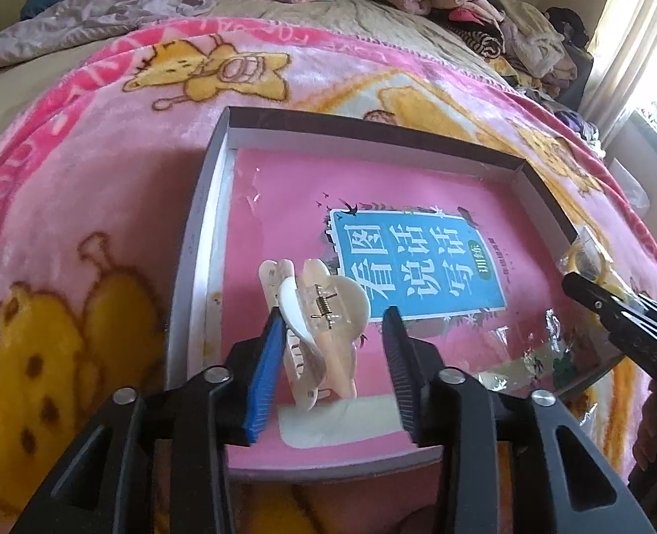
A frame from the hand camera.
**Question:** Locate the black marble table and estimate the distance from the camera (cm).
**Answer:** Not in the image

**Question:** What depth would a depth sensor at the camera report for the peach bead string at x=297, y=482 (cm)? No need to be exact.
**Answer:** Peach bead string not visible

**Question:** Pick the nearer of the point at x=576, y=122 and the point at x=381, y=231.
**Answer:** The point at x=381, y=231

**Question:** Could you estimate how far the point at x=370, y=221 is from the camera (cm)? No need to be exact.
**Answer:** Approximately 21 centimeters

